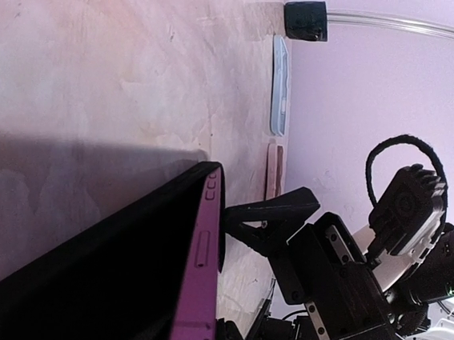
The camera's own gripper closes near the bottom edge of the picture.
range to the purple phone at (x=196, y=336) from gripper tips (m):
0.036
